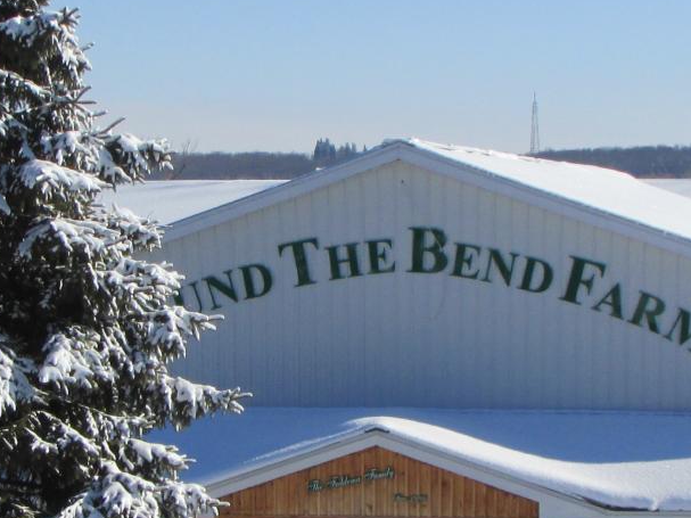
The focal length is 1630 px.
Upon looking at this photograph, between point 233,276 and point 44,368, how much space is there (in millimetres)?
8493

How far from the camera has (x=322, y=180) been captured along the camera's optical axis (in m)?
19.2

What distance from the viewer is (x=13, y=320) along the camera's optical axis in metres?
11.8

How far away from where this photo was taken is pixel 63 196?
11426 millimetres

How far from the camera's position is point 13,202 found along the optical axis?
11517 mm

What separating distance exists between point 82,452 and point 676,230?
33.1ft

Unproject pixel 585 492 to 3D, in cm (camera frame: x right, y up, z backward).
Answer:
(226, -220, -1540)

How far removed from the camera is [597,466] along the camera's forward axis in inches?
643

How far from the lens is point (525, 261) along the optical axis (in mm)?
18830

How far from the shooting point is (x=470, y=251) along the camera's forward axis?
18940 millimetres

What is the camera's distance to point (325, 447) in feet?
51.7

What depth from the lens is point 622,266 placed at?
61.0 ft

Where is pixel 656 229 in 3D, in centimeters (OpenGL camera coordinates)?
(347, 33, -1837)

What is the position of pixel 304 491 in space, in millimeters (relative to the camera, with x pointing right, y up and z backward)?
(-406, -2278, -15964)
